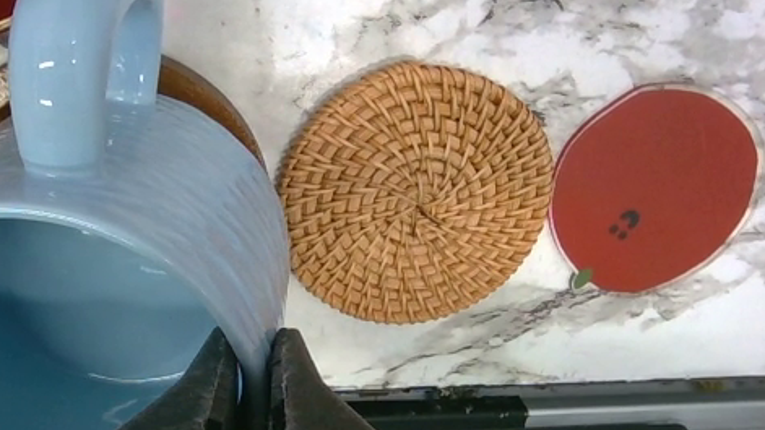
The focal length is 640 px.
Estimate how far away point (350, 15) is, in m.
0.195
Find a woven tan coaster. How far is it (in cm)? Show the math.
Location: (416, 179)
Edge pixels: (333, 306), (493, 82)
Size in the image = √((493 - 333)² + (306 - 82)²) = 275 px
Actual size ≈ 9.6 cm
Distance from the camera = focal length × actual size / size in the image = 640 × 9.6 / 275 = 22.3 cm
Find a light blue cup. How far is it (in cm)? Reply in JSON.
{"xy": [44, 289], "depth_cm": 17.4}
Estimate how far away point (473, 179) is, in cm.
22.0
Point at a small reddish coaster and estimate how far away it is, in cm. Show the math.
Location: (658, 176)
Edge pixels: (561, 246), (749, 125)
Size in the image = √((749 - 561)² + (246 - 125)²) = 224 px
Actual size ≈ 7.8 cm
Distance from the camera = focal length × actual size / size in the image = 640 × 7.8 / 224 = 22.3 cm
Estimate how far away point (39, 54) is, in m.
0.107
